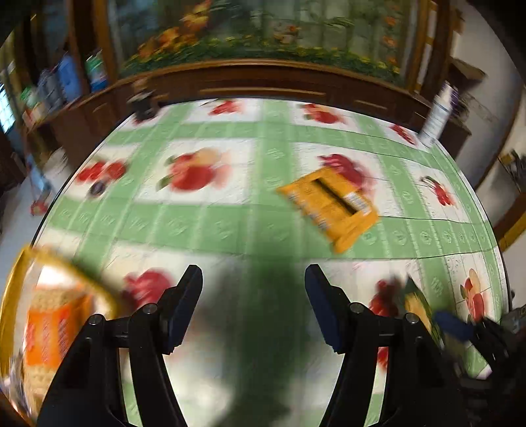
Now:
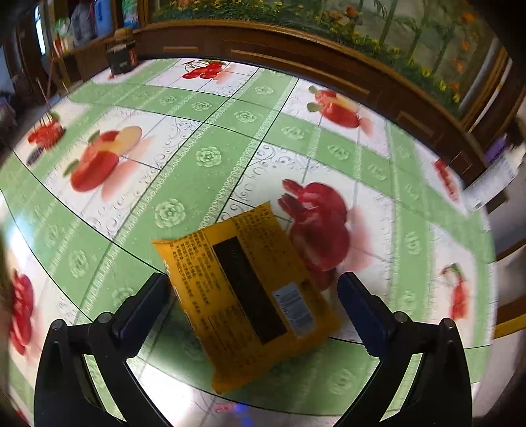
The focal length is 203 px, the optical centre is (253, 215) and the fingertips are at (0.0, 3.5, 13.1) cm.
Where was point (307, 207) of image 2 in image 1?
[336, 165]
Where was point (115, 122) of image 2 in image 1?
[186, 147]
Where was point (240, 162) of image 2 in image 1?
[292, 153]
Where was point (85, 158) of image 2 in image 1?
[177, 173]
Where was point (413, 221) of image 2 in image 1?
[390, 160]
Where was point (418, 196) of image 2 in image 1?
[388, 147]
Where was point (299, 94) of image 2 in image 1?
[293, 110]
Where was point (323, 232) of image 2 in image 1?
[349, 173]
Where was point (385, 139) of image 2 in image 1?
[355, 122]
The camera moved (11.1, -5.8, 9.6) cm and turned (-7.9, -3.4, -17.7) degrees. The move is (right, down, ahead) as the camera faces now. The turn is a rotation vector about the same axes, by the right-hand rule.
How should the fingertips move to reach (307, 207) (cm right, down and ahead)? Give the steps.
Match in image 1: (336, 165)
Lens distortion: too large to triangulate
Depth by eye ≈ 14.7 cm
Right of the camera = (x − centre x) × depth ÷ focal length = (307 − 253) × 14.7 ÷ 203 = 3.9 cm
Down from the camera = (y − centre y) × depth ÷ focal length = (207 − 215) × 14.7 ÷ 203 = -0.6 cm
From the fingertips = (right, down, depth) − fingertips = (3.9, -0.6, 14.7) − (0.0, 3.5, 13.1) = (3.9, -4.1, 1.6) cm
If I closed now, would that point be between the fingertips? no
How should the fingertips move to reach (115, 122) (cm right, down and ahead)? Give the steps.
Match in image 1: (186, 147)
Lens distortion: too large to triangulate
Depth by eye ≈ 17.2 cm
Right of the camera ≈ -15.5 cm
Down from the camera ≈ -10.6 cm
From the fingertips = (right, down, depth) − fingertips = (-15.5, -10.6, 17.2) − (0.0, 3.5, 13.1) = (-15.5, -14.1, 4.1) cm
If I closed now, would that point be between the fingertips? no
